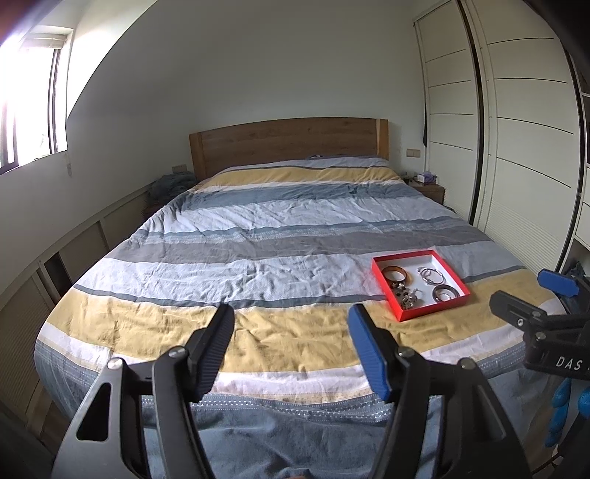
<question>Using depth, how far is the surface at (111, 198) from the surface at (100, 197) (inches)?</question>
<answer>5.1 in</answer>
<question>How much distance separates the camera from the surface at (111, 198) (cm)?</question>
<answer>131.7 cm</answer>
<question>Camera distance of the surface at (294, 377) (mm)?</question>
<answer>339 mm</answer>
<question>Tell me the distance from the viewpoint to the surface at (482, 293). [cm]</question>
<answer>44.0 cm</answer>
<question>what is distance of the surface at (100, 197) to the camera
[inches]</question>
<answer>46.7 in</answer>
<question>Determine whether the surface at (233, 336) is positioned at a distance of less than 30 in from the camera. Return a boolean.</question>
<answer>true</answer>
